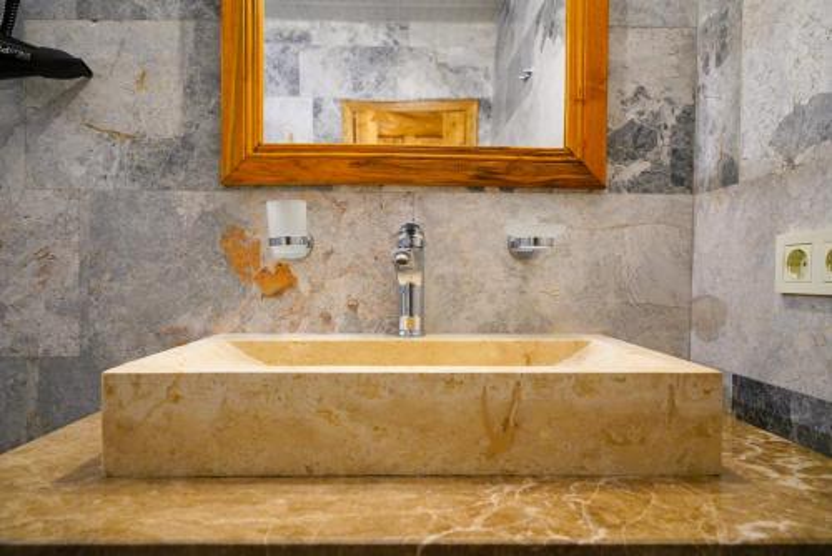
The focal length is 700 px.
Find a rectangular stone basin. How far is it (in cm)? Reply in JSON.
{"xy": [408, 410], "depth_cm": 72.8}
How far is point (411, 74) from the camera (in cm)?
104.8
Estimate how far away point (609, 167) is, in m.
1.087
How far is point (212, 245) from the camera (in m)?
1.079
